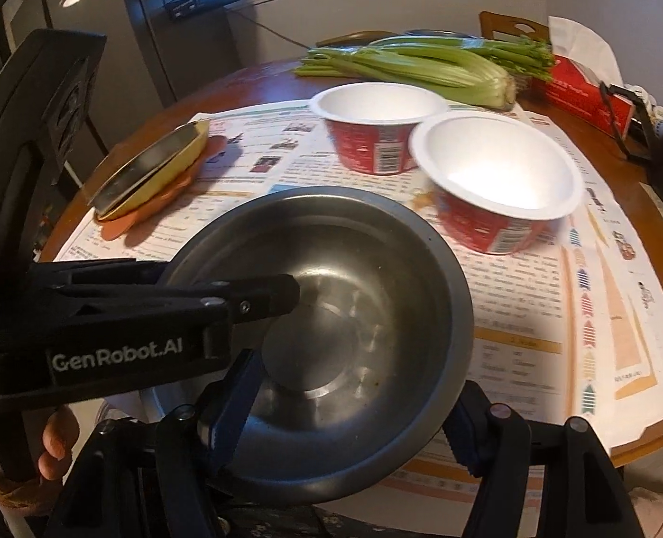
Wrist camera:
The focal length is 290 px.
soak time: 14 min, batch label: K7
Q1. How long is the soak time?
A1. The soak time is 14 minutes.

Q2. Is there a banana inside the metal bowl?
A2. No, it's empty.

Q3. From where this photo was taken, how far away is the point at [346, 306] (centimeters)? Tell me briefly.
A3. The point at [346, 306] sits about 14.2 cm away.

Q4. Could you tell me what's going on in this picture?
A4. A black gripper is at an empty metal bowl over a wooden table covered with printed papers, with two red-and-white tubs, a bunch of celery and a red tissue box beyond it.

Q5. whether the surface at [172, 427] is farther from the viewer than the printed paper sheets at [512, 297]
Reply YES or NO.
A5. NO.

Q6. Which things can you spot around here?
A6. Metal bowl, two red-and-white tubs, celery, printed papers, tissue box, stacked dishes, gripper, table

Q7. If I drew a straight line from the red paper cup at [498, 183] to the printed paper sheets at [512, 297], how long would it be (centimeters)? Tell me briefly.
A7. Estimated: 8.9 cm.

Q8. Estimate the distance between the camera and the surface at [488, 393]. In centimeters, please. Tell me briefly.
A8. I'd say 11.5 cm.

